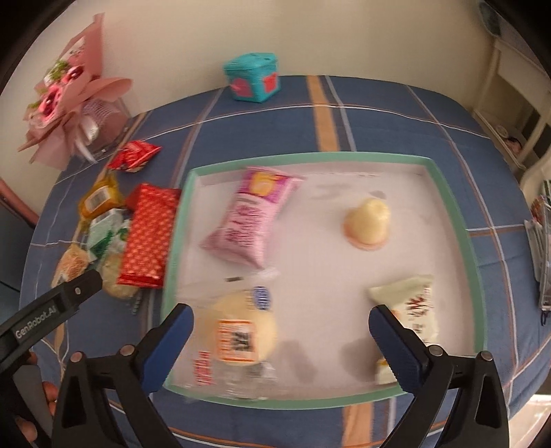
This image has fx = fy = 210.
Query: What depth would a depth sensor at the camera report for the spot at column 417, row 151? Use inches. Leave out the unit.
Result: 9.4
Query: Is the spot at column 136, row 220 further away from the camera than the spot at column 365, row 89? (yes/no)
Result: No
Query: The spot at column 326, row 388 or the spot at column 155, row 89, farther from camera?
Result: spot at column 155, row 89
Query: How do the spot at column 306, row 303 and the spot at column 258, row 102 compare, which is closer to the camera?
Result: spot at column 306, row 303
